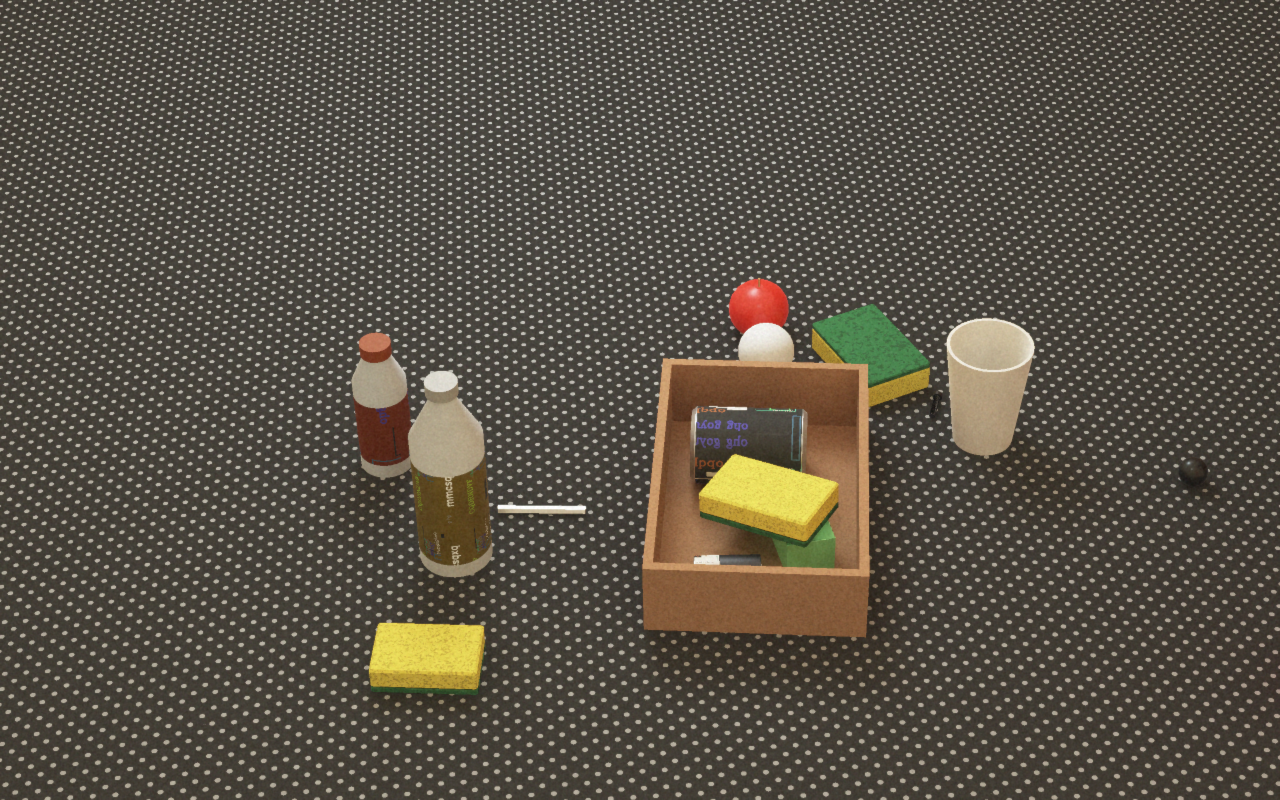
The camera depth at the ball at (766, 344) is 2.4m.
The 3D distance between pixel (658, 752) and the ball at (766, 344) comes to 0.5m.
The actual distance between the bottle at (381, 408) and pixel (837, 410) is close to 0.4m.
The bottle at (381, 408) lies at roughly 2.3m from the camera.
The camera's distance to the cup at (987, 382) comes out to 2.3m.
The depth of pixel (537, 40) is 3.0m.
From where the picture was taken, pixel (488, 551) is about 2.3m away.
